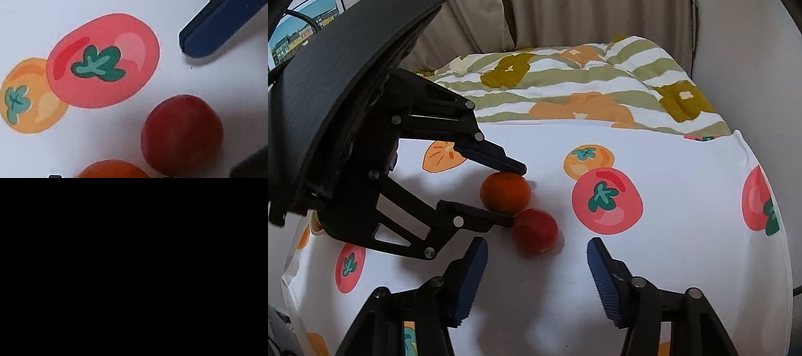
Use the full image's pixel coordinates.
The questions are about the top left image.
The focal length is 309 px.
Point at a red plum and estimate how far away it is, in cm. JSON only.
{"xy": [183, 134], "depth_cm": 11.1}
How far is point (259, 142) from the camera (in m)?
0.124
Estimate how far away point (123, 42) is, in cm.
16.6
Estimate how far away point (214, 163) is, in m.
0.127
